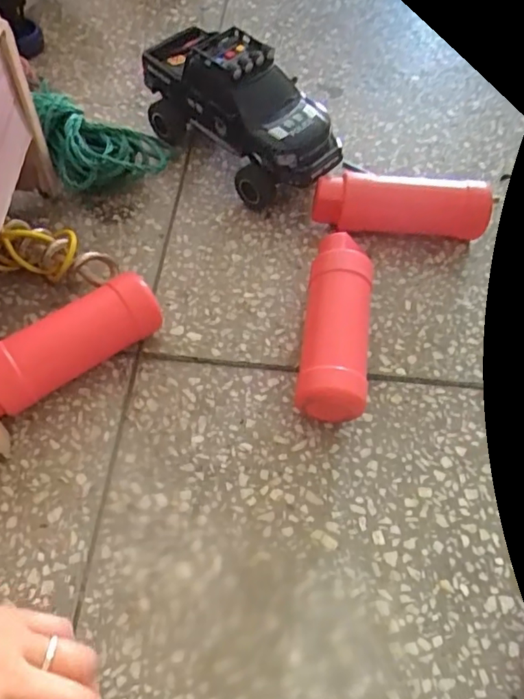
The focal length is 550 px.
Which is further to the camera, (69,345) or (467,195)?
(467,195)

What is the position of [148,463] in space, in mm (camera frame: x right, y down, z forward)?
(-87, 87, 419)

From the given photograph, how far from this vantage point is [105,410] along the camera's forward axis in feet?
1.441

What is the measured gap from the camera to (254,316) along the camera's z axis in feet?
1.604

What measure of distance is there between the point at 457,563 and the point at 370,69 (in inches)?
22.70

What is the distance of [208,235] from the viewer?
53.5 cm

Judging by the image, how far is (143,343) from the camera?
466mm

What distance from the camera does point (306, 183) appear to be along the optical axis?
51.4 cm

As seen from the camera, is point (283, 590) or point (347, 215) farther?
point (347, 215)

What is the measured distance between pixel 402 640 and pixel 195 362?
0.840 ft

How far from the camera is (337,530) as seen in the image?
401 mm

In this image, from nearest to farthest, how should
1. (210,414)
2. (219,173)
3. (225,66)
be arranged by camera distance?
(210,414)
(225,66)
(219,173)

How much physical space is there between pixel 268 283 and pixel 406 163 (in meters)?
0.228

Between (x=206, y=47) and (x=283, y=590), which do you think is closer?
(x=283, y=590)

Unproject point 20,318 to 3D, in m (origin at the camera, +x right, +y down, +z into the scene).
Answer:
(-0.209, -0.027, 0.474)

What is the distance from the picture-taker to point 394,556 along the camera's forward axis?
39.3cm

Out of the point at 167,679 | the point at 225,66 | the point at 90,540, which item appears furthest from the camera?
the point at 225,66

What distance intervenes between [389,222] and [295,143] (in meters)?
0.118

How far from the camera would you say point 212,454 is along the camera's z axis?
1.389 feet

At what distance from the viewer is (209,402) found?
17.56 inches

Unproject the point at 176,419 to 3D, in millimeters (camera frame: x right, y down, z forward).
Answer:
(-68, 56, 438)

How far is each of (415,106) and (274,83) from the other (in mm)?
218

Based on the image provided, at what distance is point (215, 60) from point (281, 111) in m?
0.079
